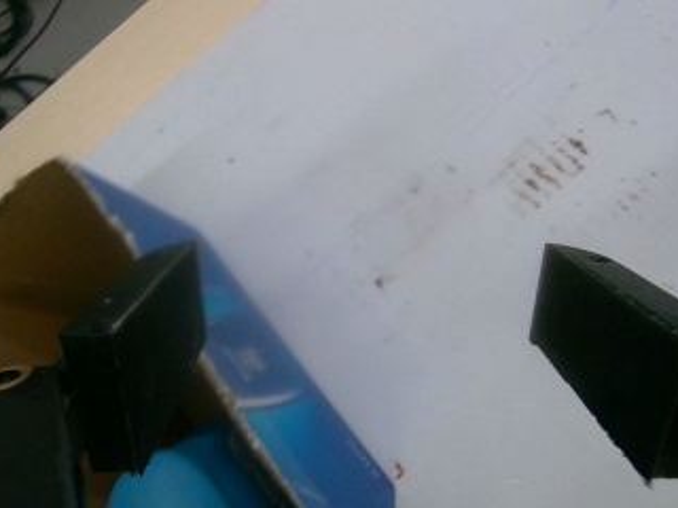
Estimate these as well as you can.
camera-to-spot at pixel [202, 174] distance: 37 cm
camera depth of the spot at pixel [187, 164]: 37 cm
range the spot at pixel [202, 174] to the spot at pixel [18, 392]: 33 cm
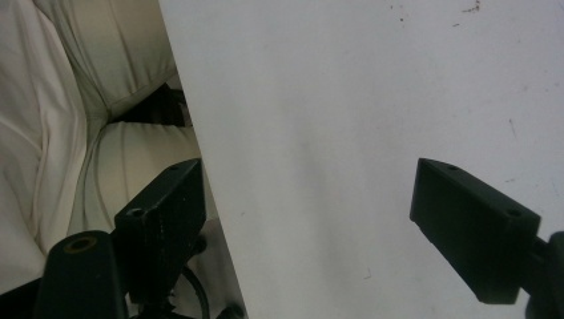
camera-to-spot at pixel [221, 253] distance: 89 cm
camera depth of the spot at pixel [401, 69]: 23 cm
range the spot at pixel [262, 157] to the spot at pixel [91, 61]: 28 cm
